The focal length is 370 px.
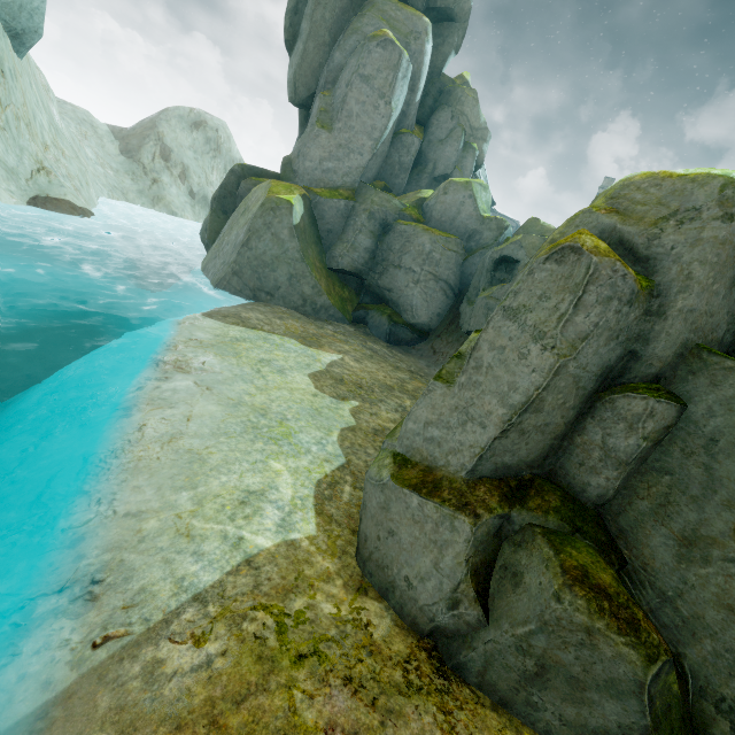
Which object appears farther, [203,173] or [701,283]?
[203,173]

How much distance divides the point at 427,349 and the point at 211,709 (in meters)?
16.5

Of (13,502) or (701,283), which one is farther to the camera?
(13,502)

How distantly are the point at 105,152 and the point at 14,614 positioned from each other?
5081 centimetres

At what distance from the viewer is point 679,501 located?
3684 mm

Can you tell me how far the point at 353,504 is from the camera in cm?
630

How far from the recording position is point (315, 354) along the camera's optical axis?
13227mm

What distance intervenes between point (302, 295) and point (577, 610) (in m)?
16.8

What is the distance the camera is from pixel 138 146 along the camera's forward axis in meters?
42.2

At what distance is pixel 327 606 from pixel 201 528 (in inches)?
77.4

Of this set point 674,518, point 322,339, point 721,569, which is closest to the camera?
point 721,569

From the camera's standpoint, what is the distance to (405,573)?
14.4 feet

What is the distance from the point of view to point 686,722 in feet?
10.4

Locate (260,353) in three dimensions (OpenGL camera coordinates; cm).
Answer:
(-335, 45, -1148)

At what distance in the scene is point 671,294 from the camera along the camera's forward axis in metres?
3.74

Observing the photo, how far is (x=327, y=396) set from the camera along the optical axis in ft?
33.6

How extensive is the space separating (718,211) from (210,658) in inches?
255

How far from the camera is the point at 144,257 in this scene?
3688 cm

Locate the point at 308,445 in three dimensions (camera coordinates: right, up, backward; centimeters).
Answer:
(-123, -161, -762)

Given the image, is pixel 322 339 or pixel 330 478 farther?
pixel 322 339

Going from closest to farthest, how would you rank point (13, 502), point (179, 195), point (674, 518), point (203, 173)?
point (674, 518)
point (13, 502)
point (179, 195)
point (203, 173)

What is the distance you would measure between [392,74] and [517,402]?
21611 mm

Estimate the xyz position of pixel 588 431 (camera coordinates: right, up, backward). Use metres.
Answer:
(2.50, -0.72, -4.16)
